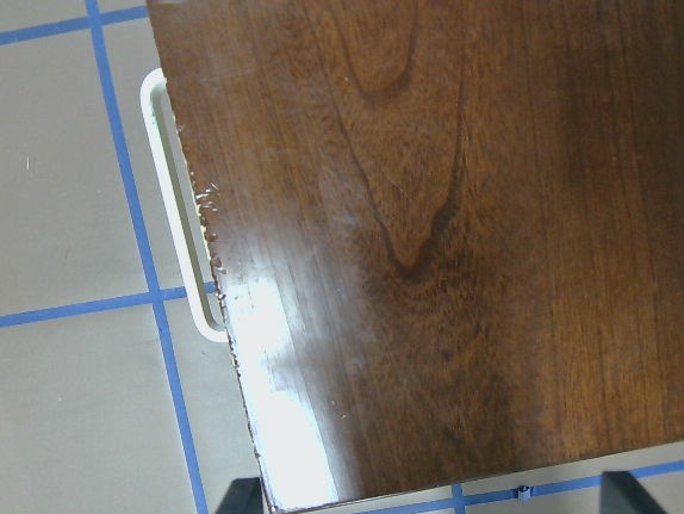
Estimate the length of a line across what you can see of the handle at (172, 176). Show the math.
Real size ≈ 16.2 cm
Edge pixels: (148, 74), (212, 339)
Size in the image = √((212 - 148)² + (339 - 74)²) = 273 px
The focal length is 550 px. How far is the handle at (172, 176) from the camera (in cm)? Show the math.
Distance from the camera = focal length · real size / size in the image = 550 · 16.2 / 273 = 32.6 cm
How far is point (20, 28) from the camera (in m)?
0.470
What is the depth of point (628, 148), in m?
0.275
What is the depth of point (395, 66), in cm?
27.0
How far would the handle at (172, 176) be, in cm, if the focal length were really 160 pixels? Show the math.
Distance from the camera = focal length · real size / size in the image = 160 · 16.2 / 273 = 9.5 cm
